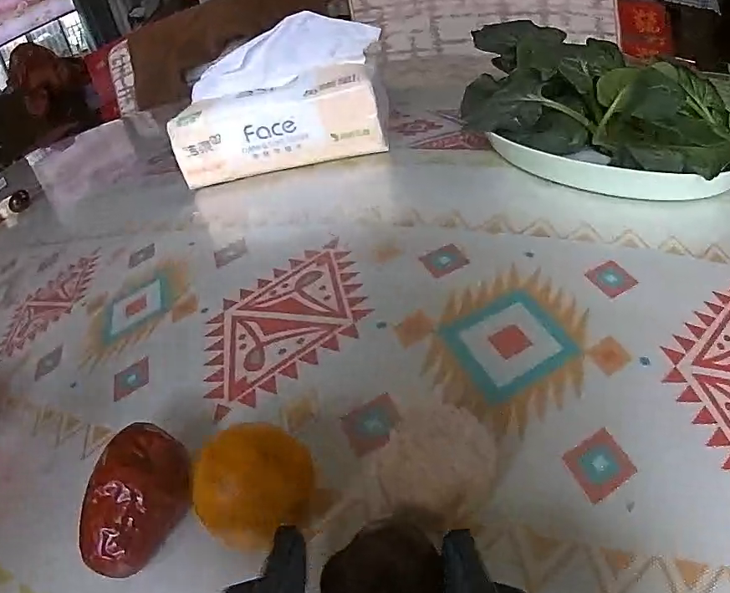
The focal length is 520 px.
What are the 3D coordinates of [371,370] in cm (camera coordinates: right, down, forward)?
(0.2, 2.5, 17.7)

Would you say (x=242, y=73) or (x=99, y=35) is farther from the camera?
(x=99, y=35)

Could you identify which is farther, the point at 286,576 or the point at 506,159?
the point at 506,159

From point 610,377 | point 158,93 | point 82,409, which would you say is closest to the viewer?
point 610,377

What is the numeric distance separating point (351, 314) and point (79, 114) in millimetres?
3845

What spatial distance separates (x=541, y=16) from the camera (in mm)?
662

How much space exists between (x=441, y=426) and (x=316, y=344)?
77 mm

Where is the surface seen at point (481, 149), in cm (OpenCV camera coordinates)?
(7.1, -9.4, 30.7)

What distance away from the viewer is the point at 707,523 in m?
0.107

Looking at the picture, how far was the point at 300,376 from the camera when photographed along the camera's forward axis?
18.2cm

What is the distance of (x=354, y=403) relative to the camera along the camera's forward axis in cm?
16.7

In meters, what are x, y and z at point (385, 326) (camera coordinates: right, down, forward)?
(0.008, 0.011, 0.193)

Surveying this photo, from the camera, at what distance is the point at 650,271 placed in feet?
0.626

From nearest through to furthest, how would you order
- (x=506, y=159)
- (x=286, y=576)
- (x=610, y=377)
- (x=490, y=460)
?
(x=286, y=576)
(x=490, y=460)
(x=610, y=377)
(x=506, y=159)

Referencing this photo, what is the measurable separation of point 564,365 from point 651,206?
0.415ft

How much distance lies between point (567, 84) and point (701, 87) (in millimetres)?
74

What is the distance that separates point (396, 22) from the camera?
726mm

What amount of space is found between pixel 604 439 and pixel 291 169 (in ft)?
0.872

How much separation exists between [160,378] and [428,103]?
0.305 metres

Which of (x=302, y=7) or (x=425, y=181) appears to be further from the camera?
(x=302, y=7)

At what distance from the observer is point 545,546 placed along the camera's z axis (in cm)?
11.4

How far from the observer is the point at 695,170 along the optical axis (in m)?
0.202

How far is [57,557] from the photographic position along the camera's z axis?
138 millimetres
